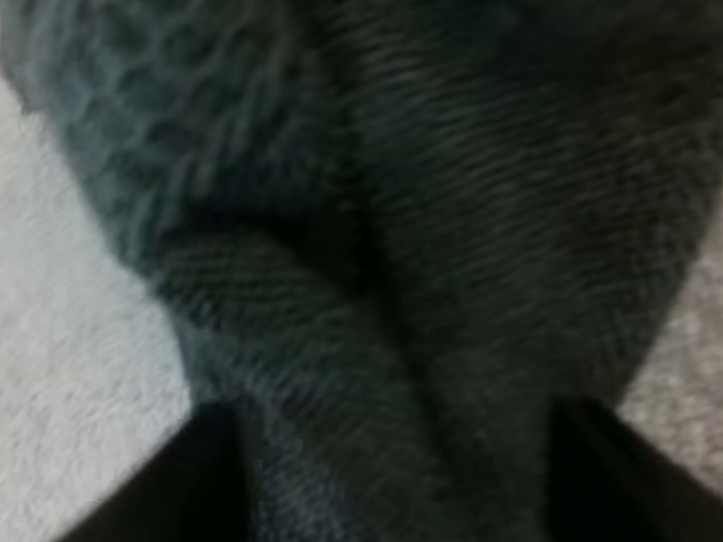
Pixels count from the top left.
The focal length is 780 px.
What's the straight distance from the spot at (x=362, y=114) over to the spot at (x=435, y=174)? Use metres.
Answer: 0.015 metres
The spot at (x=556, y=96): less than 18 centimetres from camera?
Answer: yes
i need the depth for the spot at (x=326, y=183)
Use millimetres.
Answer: Looks like 122 millimetres.
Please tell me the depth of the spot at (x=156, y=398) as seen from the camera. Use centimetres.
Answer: Its depth is about 16.7 centimetres.
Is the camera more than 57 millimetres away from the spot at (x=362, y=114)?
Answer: yes
